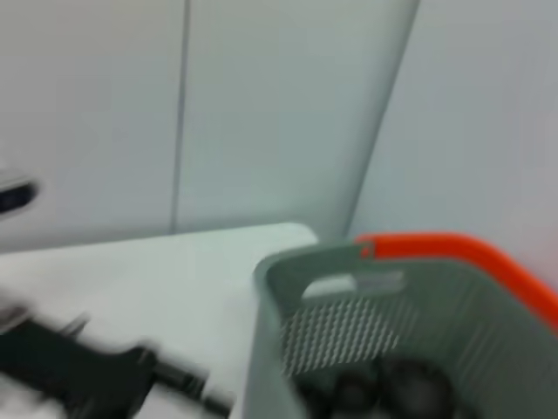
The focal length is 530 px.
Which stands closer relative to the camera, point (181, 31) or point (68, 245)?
point (181, 31)

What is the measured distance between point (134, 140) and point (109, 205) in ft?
0.342

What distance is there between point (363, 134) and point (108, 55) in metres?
0.380

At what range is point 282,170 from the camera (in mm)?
787

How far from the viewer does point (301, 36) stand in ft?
2.176

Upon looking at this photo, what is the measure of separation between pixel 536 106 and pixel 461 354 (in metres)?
0.266

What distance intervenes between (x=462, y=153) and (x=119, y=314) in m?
0.439

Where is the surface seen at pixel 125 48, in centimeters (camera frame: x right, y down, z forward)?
(-17.8, -18.2, 59.5)

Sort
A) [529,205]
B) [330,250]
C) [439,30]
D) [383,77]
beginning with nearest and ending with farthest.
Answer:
[330,250] → [529,205] → [439,30] → [383,77]

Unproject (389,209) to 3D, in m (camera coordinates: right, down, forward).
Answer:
(0.155, -0.004, 0.782)

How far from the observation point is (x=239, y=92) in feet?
2.237

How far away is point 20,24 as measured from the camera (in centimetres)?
54.2

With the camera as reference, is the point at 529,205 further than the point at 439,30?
No

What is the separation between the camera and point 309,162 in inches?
31.31

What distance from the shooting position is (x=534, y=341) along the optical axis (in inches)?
18.36

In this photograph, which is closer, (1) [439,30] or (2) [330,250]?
(2) [330,250]

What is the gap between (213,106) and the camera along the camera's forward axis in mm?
681

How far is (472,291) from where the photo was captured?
0.522m

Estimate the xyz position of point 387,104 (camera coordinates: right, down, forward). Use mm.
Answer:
(148, -154, 760)

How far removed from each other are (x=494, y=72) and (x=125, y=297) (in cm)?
48.3

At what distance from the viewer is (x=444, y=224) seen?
2.219 ft

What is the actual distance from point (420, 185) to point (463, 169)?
8.2cm

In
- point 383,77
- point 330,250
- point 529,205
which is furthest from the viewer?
point 383,77
